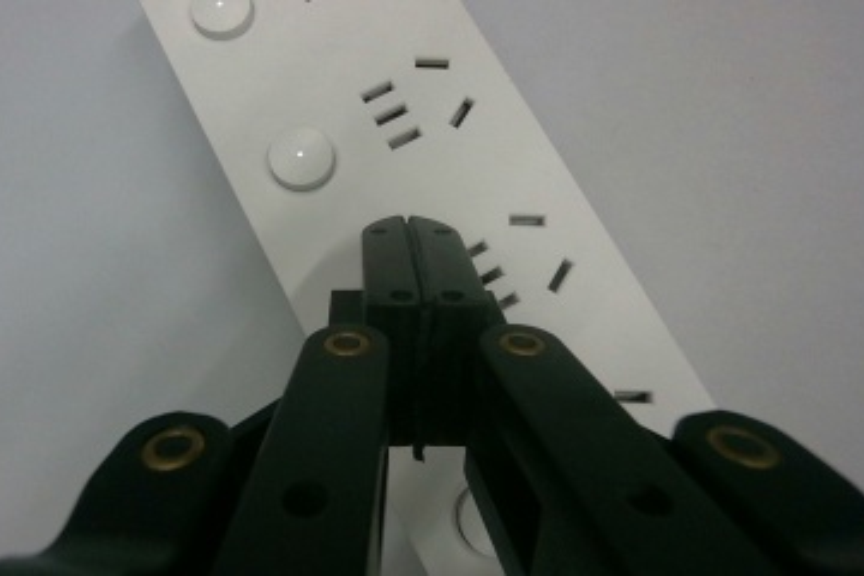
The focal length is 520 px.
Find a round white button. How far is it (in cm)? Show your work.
Pixel: (298, 162)
Opposite edges: (267, 158), (334, 158)
Span in the image = 334 - 267 = 67 px
Physical span ~ 1.5 cm
Depth = focal length * physical span / span in the image = 520 * 1.5 / 67 = 11.6 cm
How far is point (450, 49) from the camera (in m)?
0.119
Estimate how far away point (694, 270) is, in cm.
13.9
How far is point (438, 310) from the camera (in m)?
0.074
